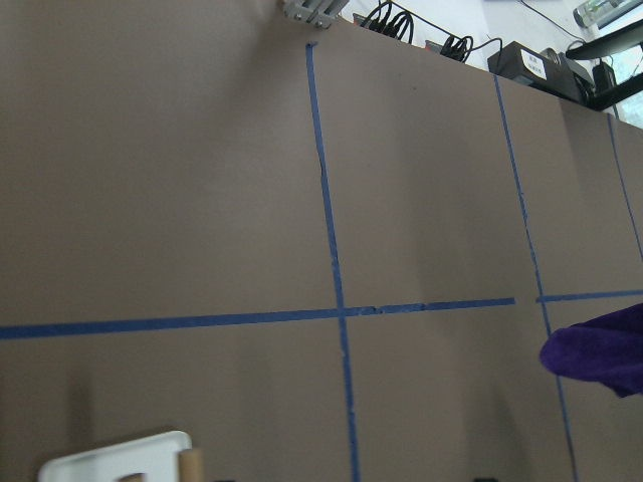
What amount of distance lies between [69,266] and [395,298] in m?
0.355

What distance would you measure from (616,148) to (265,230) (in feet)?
3.104

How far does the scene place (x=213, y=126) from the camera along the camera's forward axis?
0.493 meters

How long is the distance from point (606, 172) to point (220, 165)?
876 millimetres

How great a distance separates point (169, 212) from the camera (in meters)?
0.443

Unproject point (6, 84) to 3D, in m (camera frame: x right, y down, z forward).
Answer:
(-0.266, -0.134, 0.392)

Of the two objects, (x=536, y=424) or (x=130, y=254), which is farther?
(x=536, y=424)

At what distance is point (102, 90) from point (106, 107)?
0.056 ft

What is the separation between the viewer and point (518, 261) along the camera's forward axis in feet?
2.409

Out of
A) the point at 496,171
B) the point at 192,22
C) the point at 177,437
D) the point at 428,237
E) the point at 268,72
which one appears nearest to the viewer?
the point at 177,437

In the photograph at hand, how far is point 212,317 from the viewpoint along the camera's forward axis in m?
0.440

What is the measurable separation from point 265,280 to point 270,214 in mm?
74

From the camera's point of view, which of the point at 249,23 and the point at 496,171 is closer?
the point at 249,23

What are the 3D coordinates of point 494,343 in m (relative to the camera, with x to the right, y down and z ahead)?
(0.242, 0.140, 0.654)

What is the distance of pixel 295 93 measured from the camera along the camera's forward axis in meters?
0.568

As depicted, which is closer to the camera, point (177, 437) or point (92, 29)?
point (177, 437)

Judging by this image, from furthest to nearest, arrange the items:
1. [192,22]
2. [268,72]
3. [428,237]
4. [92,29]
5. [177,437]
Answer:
[428,237]
[268,72]
[192,22]
[92,29]
[177,437]

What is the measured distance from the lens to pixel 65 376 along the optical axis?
1.192 feet

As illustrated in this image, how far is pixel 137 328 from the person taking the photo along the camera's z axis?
401 millimetres

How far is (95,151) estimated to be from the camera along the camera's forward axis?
0.419 metres

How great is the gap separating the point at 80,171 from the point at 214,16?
246 mm

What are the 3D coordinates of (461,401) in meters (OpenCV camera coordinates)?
(0.177, 0.199, 0.592)

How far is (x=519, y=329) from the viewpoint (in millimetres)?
693
